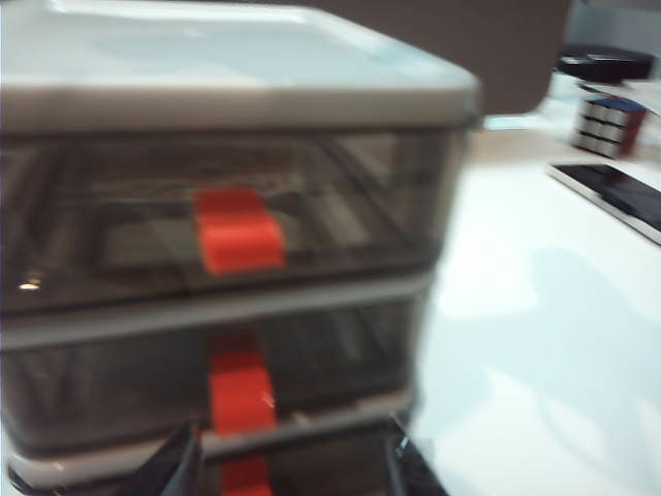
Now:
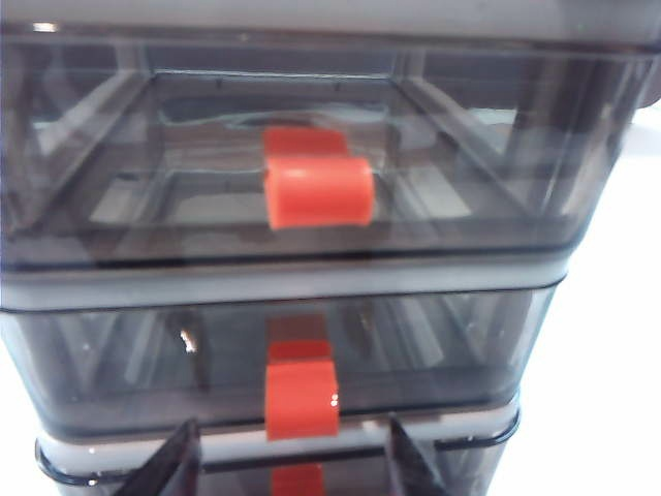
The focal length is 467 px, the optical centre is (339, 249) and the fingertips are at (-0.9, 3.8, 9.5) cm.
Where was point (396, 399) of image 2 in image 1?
[320, 393]
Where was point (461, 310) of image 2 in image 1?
[368, 313]
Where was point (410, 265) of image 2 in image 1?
[323, 285]
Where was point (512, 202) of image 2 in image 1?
[397, 229]
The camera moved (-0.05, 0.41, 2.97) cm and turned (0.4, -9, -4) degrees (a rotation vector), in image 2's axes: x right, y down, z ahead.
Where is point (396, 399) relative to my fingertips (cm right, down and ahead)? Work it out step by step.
Match in image 1: (320, 393)
Lens distortion: small
Without the rotation = (320, 393) rotated by (-0.4, 9, 4) degrees = (383, 398)
Shift in x = 383 - 396 = -13 px
Pixels from centre = 383 - 339 = 44 px
Depth = (focal length × move right - pixels from centre × move ahead) / shift = (467 × (-0.05) - 44 × 2.97) / (-13) = (-23.35 - 130.68) / (-13) = -154.03 / (-13) = 11.8 cm
Right of the camera = (x - centre x) × depth / focal length = (396 - 339) × 11.8 / 467 = 1.4 cm
Down from the camera = (y - centre y) × depth / focal length = (399 - 249) × 11.8 / 467 = 3.8 cm
Offset = (right, down, depth) - fingertips = (1.4, 3.8, 11.8) - (-0.9, 3.8, 9.5) = (2.3, 0.0, 2.3) cm
Between the fingers? no
